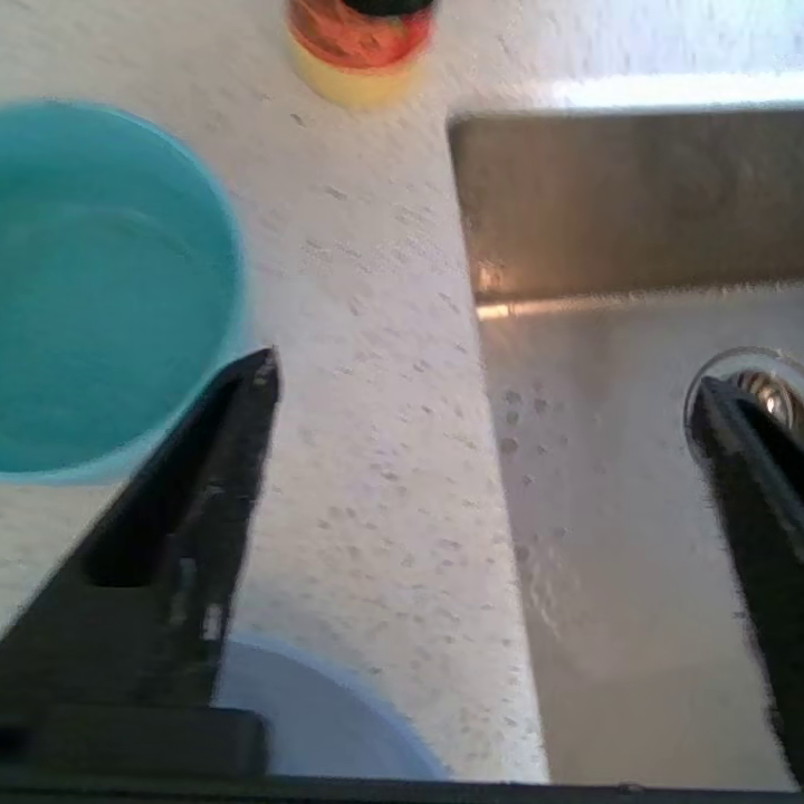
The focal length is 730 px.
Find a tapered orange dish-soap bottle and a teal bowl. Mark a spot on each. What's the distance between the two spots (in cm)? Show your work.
Tapered orange dish-soap bottle: at (357, 37), depth ≈ 25.5 cm
Teal bowl: at (36, 288), depth ≈ 24.6 cm
Difference in the image plane ≈ 14.1 cm
Depth difference = 25.5 - 24.6 = 0.9 cm
Straight-line distance = sqrt(difference in the image plane^2 + depth difference^2) = sqrt(14.1^2 + 0.9^2) = 14.1 cm
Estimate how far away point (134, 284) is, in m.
0.245
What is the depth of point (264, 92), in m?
0.296
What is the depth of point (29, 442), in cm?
22.9
